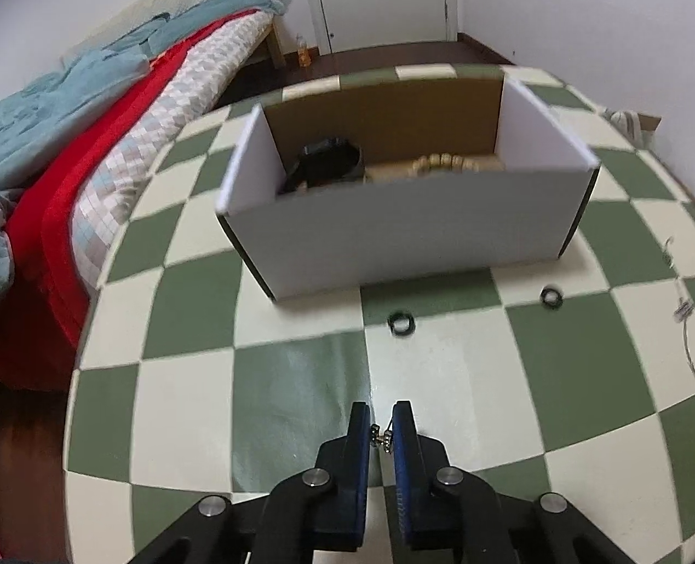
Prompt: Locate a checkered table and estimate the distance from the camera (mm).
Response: (567,346), 146 mm

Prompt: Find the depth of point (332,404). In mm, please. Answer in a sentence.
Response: In this image, the depth of point (332,404) is roughly 154 mm.

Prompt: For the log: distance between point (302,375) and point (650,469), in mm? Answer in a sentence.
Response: A straight line from point (302,375) to point (650,469) would be 193 mm long.

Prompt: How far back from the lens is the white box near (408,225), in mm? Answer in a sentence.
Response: In this image, the depth of the white box near (408,225) is roughly 154 mm.

